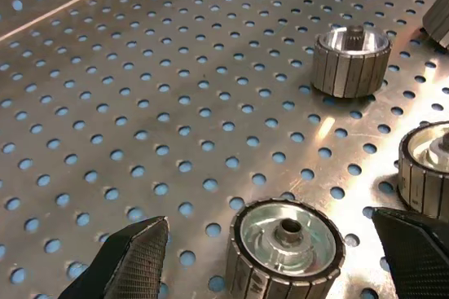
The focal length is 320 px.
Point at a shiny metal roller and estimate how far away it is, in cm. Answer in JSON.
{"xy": [285, 253], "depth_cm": 9.9}
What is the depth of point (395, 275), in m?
0.089
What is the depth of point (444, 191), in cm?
11.9
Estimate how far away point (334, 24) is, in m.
0.223
